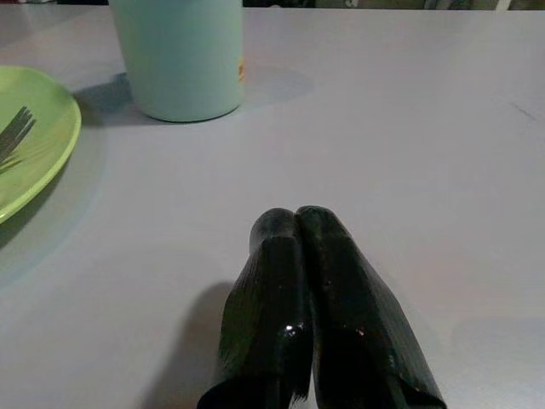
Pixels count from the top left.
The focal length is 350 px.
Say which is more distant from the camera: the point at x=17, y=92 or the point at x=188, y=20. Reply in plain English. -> The point at x=17, y=92 is further.
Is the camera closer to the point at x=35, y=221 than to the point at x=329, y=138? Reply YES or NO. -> YES
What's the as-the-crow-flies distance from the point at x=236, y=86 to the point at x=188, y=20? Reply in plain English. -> About 5.9 centimeters.
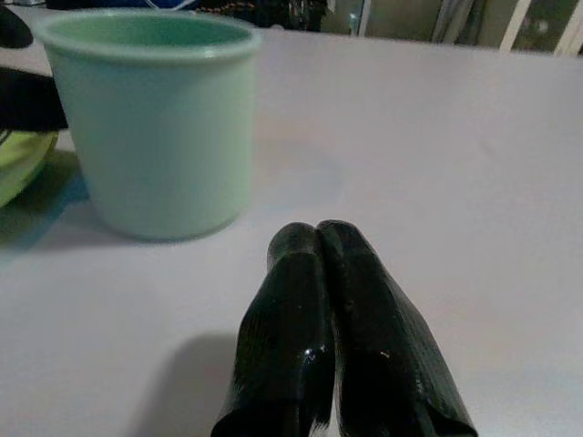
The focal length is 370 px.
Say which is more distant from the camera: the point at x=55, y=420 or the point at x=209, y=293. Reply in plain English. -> The point at x=209, y=293 is further.
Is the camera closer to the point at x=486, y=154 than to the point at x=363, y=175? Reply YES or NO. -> NO
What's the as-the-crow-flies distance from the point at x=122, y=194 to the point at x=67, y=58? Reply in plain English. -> About 5.4 centimeters.
